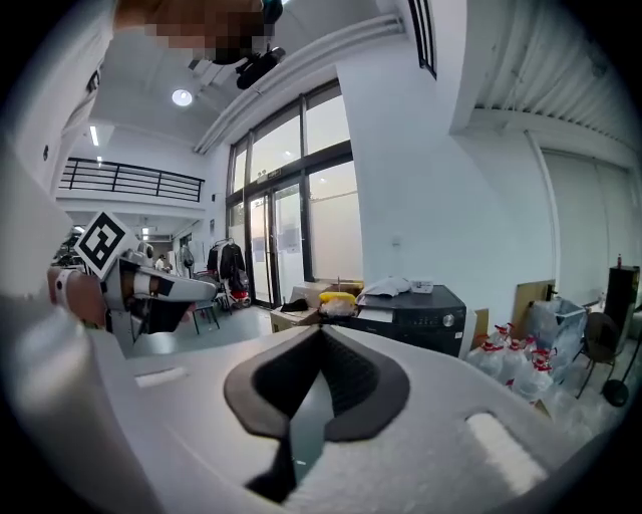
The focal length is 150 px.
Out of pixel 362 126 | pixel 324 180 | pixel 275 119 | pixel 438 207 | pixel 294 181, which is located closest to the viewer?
pixel 438 207

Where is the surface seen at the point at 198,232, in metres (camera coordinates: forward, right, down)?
(4.185, -3.952, -0.716)

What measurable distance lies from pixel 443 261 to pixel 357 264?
103.3cm

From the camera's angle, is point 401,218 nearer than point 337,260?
Yes

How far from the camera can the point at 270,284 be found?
2.790m

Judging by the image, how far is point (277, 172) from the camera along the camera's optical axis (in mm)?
2520

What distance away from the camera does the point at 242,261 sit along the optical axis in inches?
120.72

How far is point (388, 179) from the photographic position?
145.1cm

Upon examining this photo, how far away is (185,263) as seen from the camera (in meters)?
2.906

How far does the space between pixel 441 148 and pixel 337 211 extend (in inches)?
58.41

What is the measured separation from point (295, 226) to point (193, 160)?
4.270m

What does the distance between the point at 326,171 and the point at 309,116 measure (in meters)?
1.278

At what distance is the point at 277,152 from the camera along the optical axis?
263.5 cm

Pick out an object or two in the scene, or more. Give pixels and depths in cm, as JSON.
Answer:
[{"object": "washing machine", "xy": [416, 314], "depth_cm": 65.6}]

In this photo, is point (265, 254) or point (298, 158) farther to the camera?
point (265, 254)

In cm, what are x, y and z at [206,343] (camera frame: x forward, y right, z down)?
(158.0, -150.6, 119.1)

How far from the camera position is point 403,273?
1.429 meters

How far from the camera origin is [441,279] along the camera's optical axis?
4.046 ft
